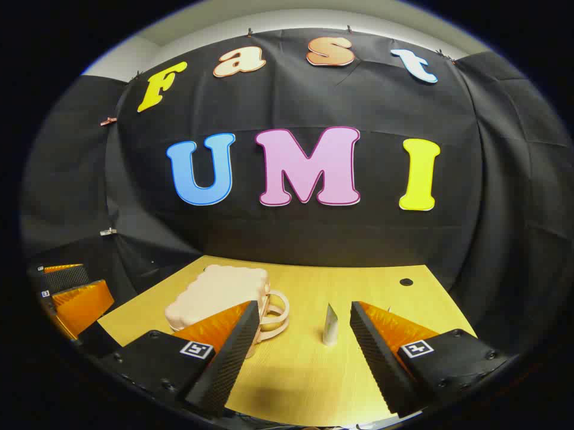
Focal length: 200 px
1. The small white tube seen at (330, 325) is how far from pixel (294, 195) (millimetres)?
That's roughly 475 mm.
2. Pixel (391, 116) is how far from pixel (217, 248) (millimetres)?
That's roughly 981 mm.
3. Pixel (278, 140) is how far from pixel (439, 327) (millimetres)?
That's roughly 840 mm.
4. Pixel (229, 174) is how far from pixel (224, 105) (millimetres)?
That's roughly 312 mm.
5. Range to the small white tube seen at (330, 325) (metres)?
0.343 m, roughly.
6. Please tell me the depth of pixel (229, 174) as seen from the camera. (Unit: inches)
It's about 26.1 in away.
